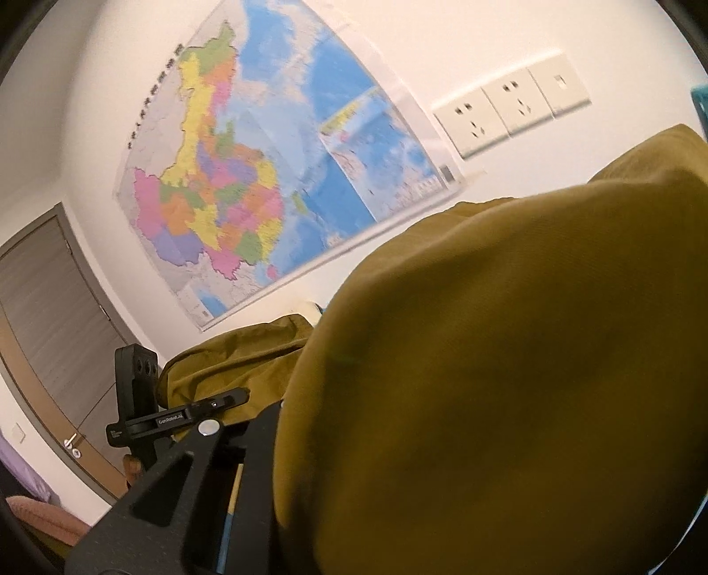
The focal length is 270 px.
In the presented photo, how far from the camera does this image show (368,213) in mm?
464

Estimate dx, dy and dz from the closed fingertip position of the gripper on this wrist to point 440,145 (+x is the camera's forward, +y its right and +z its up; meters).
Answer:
(0.231, 0.130, 0.257)

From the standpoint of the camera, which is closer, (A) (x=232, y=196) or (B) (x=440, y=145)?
(B) (x=440, y=145)

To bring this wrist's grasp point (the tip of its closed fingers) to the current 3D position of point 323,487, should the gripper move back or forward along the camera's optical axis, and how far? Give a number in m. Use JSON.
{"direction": "back", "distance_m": 0.074}

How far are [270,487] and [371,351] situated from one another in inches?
1.65

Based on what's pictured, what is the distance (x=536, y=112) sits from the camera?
25.9 centimetres

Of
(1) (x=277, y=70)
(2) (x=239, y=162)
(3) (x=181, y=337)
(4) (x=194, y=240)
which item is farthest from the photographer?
(3) (x=181, y=337)

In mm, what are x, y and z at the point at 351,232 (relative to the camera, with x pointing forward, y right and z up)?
(494, -5, 107)

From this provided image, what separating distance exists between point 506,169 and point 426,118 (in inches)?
5.68

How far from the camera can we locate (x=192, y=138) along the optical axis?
0.459 meters

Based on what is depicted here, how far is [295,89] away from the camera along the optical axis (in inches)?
14.26

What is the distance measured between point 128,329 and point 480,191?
1610 millimetres

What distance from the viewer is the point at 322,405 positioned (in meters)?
0.063

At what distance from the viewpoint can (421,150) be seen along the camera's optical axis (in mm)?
374

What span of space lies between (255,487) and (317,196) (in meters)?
0.477

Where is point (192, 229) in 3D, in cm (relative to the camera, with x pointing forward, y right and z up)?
(60.6, -41.5, 15.8)

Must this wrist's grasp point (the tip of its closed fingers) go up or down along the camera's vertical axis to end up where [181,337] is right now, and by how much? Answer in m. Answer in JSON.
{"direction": "down", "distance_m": 0.153}

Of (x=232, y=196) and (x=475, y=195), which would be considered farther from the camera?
(x=232, y=196)

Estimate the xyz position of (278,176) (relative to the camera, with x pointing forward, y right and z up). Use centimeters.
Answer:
(46.8, -14.1, 21.3)

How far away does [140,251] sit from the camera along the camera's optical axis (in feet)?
2.439

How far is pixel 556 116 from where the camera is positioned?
0.247 meters

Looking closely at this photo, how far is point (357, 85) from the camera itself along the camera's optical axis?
13.28 inches

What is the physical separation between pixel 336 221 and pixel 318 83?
253 mm

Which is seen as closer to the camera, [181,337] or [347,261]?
[347,261]

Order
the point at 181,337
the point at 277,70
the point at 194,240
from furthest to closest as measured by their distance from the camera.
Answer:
the point at 181,337, the point at 194,240, the point at 277,70

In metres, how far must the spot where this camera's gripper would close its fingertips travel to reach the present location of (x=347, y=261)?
0.413

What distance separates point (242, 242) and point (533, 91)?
0.631 meters
